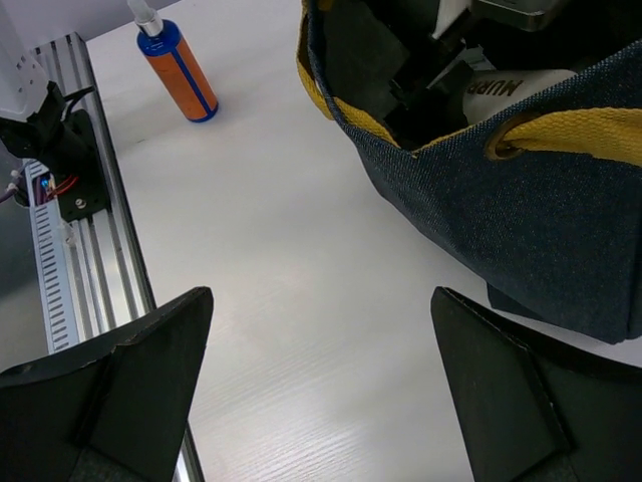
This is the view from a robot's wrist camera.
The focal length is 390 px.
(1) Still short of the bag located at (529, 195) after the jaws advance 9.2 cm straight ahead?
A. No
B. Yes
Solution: A
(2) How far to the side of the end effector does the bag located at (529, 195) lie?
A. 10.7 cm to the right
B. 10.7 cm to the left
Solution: A
